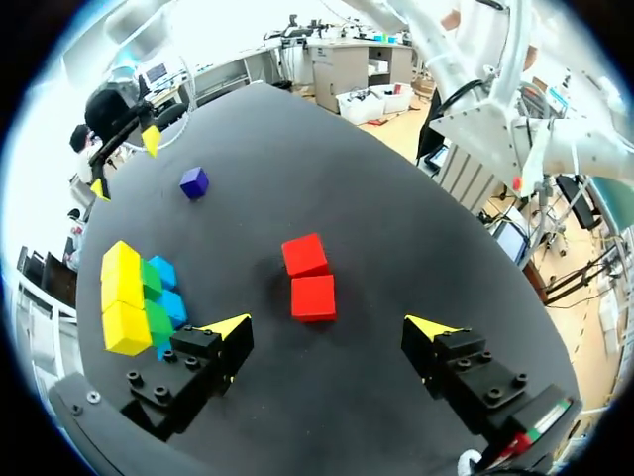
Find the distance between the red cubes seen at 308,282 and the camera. about 155 mm
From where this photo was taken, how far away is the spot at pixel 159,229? about 234 mm
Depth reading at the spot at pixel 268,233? about 216 mm
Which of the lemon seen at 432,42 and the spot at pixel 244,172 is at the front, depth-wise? not found
